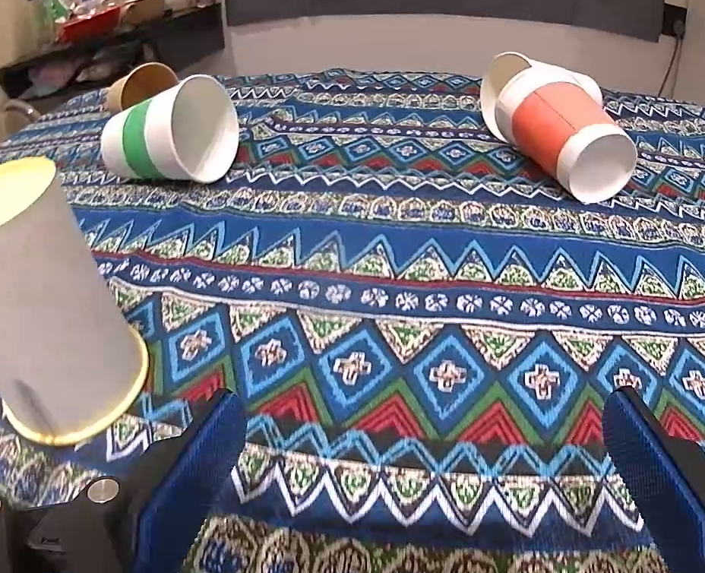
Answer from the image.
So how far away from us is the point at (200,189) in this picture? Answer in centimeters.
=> 31.1 cm, roughly.
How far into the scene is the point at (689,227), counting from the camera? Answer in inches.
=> About 9.6 in from the camera.
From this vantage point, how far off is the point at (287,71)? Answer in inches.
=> Maybe 46.8 in.
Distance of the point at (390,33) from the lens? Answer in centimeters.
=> I'd say 106.3 cm.
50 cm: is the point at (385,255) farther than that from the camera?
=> Nope
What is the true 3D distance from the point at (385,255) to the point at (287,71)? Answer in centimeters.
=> I get 112.8 cm.
